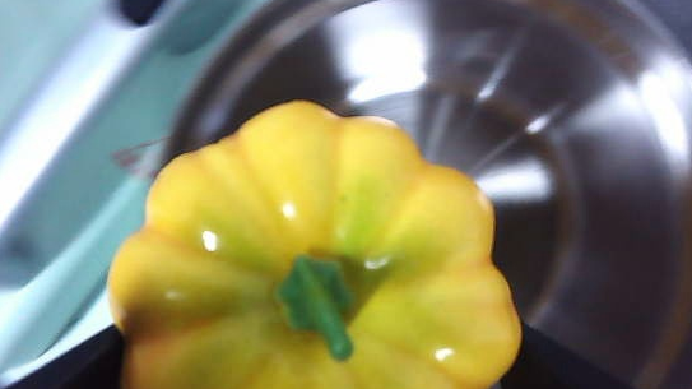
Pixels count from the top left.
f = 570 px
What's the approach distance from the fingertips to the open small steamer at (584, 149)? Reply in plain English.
Only counting the approach direction, the open small steamer at (584, 149) is forward of the fingertip plane by 6.8 centimeters.
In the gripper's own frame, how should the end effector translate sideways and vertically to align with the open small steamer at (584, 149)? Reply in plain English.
The sideways and vertical offset from the gripper's axis to the open small steamer at (584, 149) is 8.3 centimeters to the right and 2.1 centimeters up.
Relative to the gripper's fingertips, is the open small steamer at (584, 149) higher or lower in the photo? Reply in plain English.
In the photo, the open small steamer at (584, 149) appears higher than the gripper's fingertips.
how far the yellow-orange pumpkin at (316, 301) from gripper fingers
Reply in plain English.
The gap between the jaw tips and the yellow-orange pumpkin at (316, 301) is about 4.3 centimeters.
